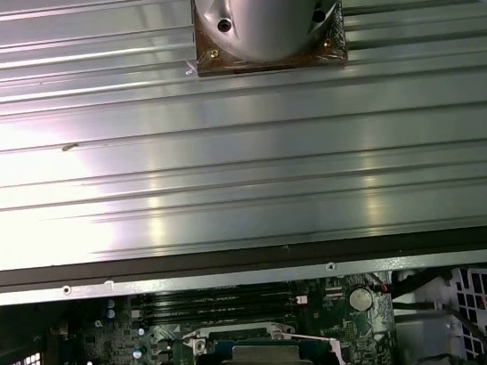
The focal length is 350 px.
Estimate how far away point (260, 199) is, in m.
0.366
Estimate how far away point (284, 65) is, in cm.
36.9
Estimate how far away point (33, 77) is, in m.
0.391
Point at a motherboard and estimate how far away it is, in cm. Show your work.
Pixel: (133, 346)
Opposite edges: (59, 353), (394, 332)
Apparent span = sqrt((394 - 59)^2 + (353 - 332)^2) = 336 px
Real span: about 30.3 cm
Distance from the camera = focal length * real span / apparent span = 350 * 30.3 / 336 = 31.6 cm
